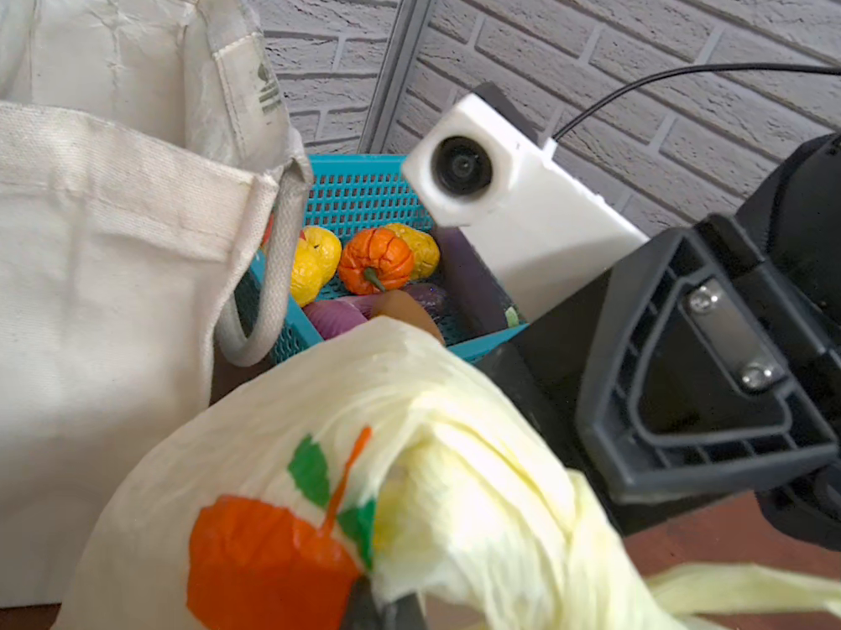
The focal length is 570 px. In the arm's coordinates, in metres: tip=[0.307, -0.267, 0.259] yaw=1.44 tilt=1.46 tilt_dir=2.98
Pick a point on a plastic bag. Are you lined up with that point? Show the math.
Plastic bag: pixel (273, 582)
Going straight down, the gripper lands at: (379, 605)
Error right in the picture ≈ -0.017 m
Error up in the picture ≈ 0.001 m
Picture right, in the arm's axes = (cos(yaw), sin(yaw)) = (cos(1.44), sin(1.44)) = (0.130, 0.991)
Picture up, in the arm's axes = (-sin(yaw), cos(yaw)) = (-0.991, 0.130)
Move = error right × picture right + error up × picture up = -0.017 × (0.130, 0.991) + 0.001 × (-0.991, 0.130) = (-0.003, -0.017) m
New position = tip + move = (0.307, -0.267) + (-0.003, -0.017) = (0.304, -0.284) m
Distance to move = √((-0.003)² + (-0.017)²) = 0.017 m
Lined up (within 0.02 m)? 0.017 < 0.02, so yes
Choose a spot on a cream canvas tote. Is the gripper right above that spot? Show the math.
Cream canvas tote: pixel (46, 276)
Going straight down, the gripper lands at: (379, 605)
Error right in the picture ≈ -0.111 m
Error up in the picture ≈ 0.126 m
Picture right, in the arm's axes = (cos(yaw), sin(yaw)) = (cos(1.44), sin(1.44)) = (0.130, 0.991)
Picture up, in the arm's axes = (-sin(yaw), cos(yaw)) = (-0.991, 0.130)
Move = error right × picture right + error up × picture up = -0.111 × (0.130, 0.991) + 0.126 × (-0.991, 0.130) = (-0.139, -0.094) m
New position = tip + move = (0.307, -0.267) + (-0.139, -0.094) = (0.168, -0.361) m
Distance to move = √((-0.139)² + (-0.094)²) = 0.168 m
Lined up (within 0.02 m)? 0.168 ≥ 0.02, so no
